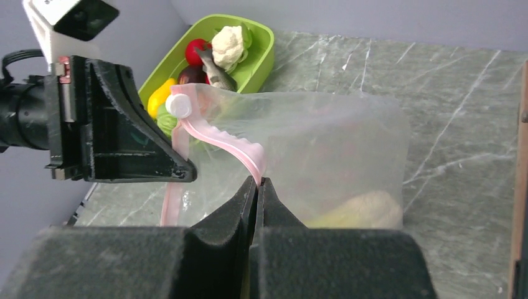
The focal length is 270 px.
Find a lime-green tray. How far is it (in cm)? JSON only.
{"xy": [259, 71], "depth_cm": 60.6}
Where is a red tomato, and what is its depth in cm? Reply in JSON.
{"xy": [193, 59], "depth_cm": 69.8}
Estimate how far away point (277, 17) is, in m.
0.698
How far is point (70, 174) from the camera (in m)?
0.209
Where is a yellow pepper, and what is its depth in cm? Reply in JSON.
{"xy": [160, 94], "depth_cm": 69.0}
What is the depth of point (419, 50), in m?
0.568
